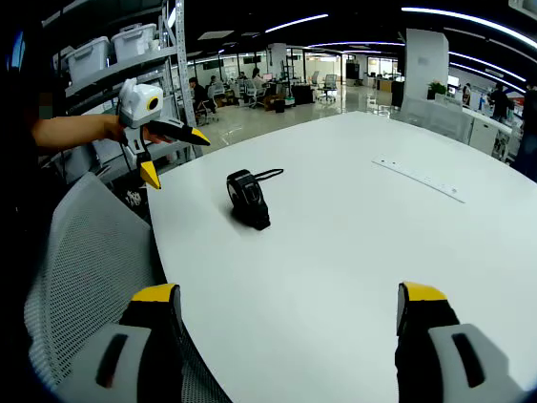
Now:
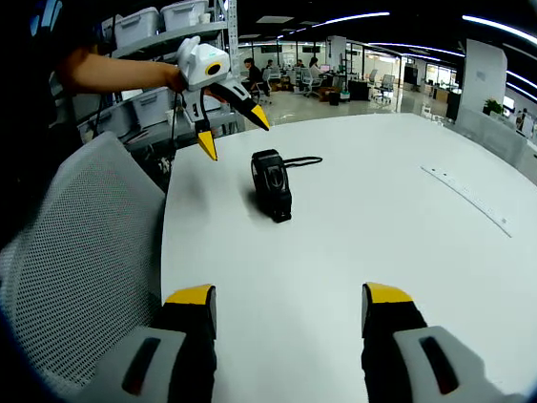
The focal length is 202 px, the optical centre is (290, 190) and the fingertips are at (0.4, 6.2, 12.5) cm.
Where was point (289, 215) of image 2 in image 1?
[268, 222]
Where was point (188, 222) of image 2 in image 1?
[181, 244]
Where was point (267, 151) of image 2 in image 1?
[240, 171]
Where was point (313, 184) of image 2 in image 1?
[282, 193]
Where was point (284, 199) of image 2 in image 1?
[262, 210]
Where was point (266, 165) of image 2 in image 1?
[243, 184]
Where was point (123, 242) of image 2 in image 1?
[128, 276]
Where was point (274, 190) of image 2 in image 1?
[252, 204]
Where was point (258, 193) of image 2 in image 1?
[235, 208]
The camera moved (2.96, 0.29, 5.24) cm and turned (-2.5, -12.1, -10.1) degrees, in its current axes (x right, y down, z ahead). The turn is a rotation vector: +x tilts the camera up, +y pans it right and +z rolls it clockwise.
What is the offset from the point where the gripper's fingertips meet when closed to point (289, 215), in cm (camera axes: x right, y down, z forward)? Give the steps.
In image 1: (268, 222)
Lens distortion: small
Without the rotation = (268, 222) rotated by (2.5, 12.1, 10.1) degrees = (306, 212)
Disparity in x = 306 - 289 = 17 px
Pixels from centre = 306 - 290 = 16 px
Depth = (focal length * move right - pixels from centre * move ahead) / disparity = (202 * 2.96 - 16 * 5.24) / 17 = (597.92 - 83.84) / 17 = 514.08 / 17 = 30.2 cm
Right of the camera = (x - centre x) * depth / focal length = (289 - 290) * 30.2 / 202 = -0.1 cm
Down from the camera = (y - centre y) * depth / focal length = (215 - 190) * 30.2 / 202 = 3.7 cm
From the fingertips = (right, down, depth) - fingertips = (-0.1, 3.7, 30.2) - (0.4, 6.2, 12.5) = (-0.5, -2.5, 17.7) cm
Between the fingers? no
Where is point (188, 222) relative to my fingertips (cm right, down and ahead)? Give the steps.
In image 1: (181, 244)
Lens distortion: too large to triangulate
Estimated depth ~ 30.3 cm
Right of the camera ~ -16.9 cm
Down from the camera ~ 5.3 cm
From the fingertips = (right, down, depth) - fingertips = (-16.9, 5.3, 30.3) - (0.4, 6.2, 12.5) = (-17.3, -0.9, 17.8) cm
Between the fingers? no
